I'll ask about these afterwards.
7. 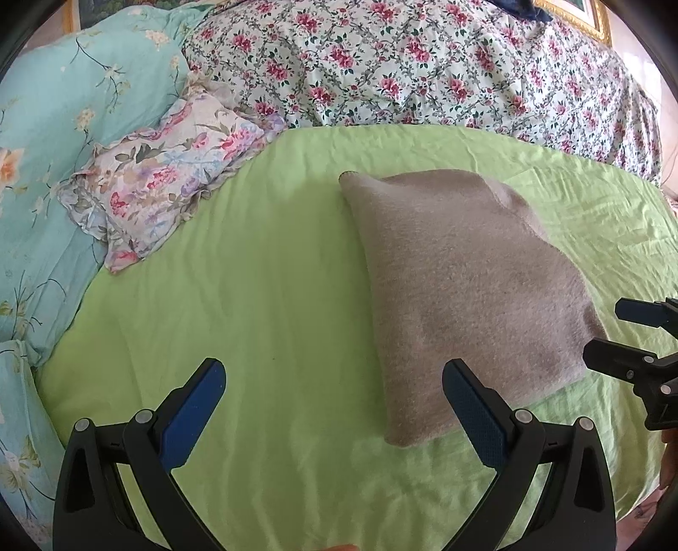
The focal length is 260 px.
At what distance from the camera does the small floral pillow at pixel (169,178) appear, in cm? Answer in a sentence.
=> The depth is 35.1 cm.
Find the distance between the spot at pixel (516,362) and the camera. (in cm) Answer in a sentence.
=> I'd estimate 15.4 cm.
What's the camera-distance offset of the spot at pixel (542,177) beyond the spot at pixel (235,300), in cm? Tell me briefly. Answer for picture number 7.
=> 8.0 cm, approximately.
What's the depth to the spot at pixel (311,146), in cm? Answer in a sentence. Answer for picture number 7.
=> It's 44.1 cm away.
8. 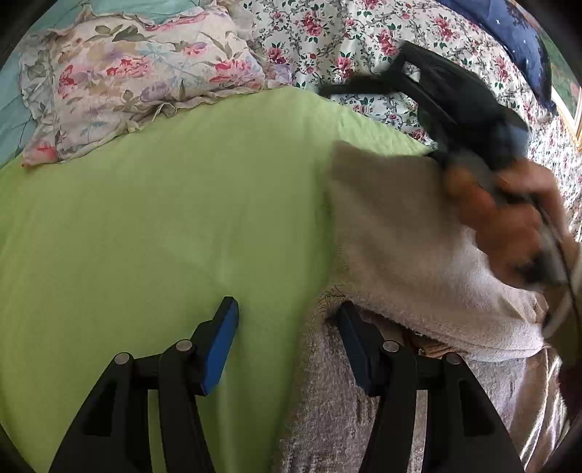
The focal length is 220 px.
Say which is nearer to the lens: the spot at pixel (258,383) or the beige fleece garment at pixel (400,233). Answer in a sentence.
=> The spot at pixel (258,383) is closer to the camera.
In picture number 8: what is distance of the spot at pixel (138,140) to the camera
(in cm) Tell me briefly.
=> Looks like 19.1 cm.
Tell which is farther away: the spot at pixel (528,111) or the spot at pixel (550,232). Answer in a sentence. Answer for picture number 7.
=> I think the spot at pixel (528,111).
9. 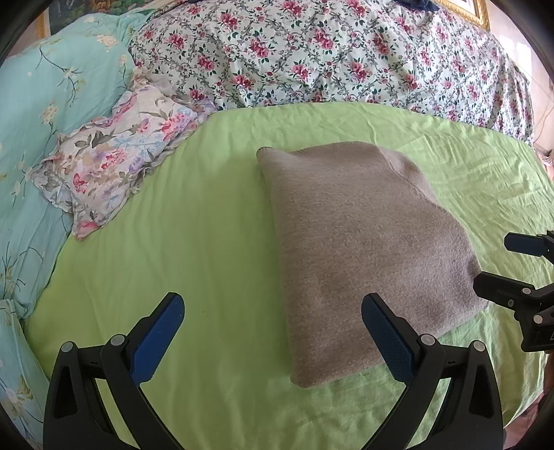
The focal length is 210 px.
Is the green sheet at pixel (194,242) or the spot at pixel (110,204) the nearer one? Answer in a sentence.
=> The green sheet at pixel (194,242) is nearer the lens.
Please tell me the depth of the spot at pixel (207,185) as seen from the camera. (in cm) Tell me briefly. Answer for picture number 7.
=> Looks like 41.2 cm.
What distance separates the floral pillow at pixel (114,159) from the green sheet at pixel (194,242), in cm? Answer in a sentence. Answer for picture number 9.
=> It's about 27.2 cm.
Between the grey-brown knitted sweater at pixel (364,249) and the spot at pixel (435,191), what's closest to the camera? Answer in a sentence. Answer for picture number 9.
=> The grey-brown knitted sweater at pixel (364,249) is nearer the lens.
